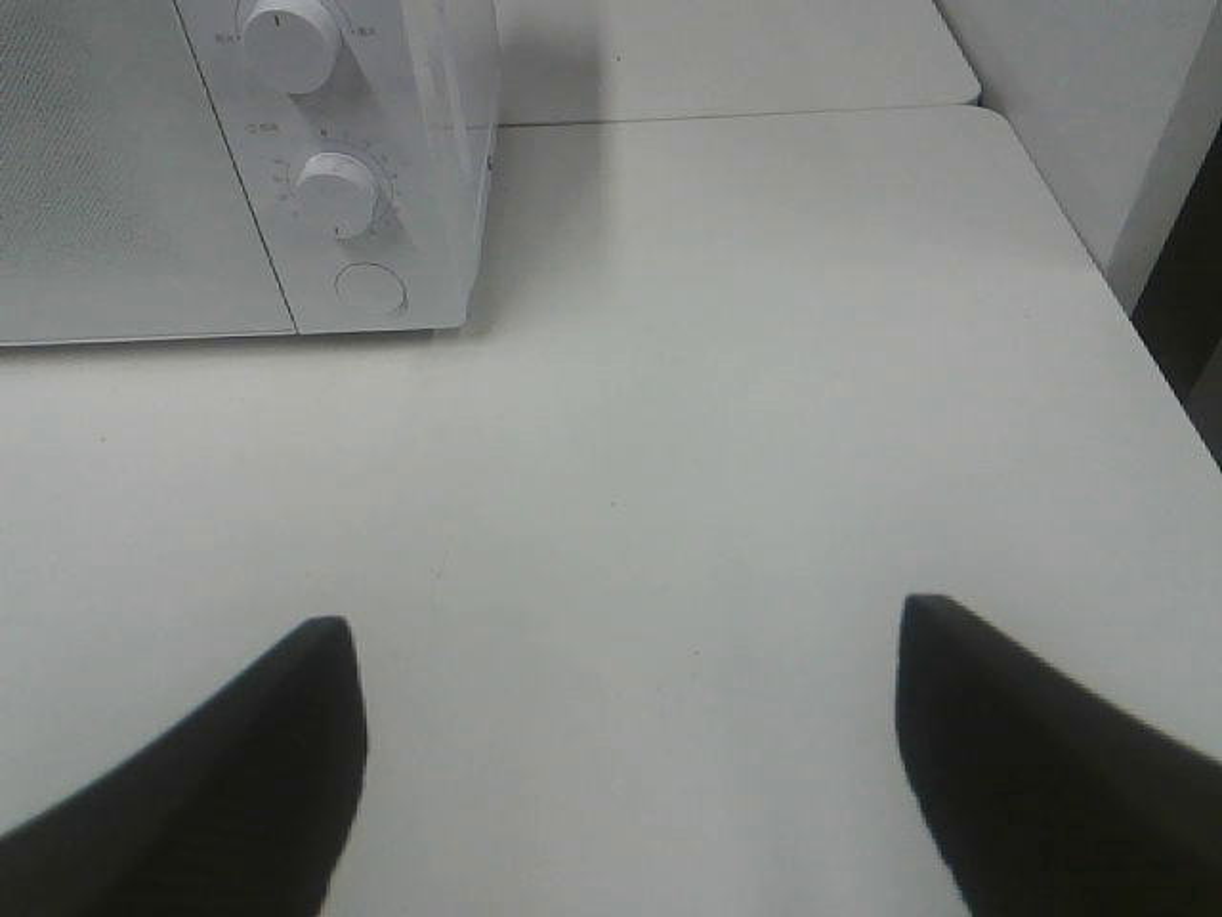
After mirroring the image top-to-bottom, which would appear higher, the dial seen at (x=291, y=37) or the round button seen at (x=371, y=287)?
the round button
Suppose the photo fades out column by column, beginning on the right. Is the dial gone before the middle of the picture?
no
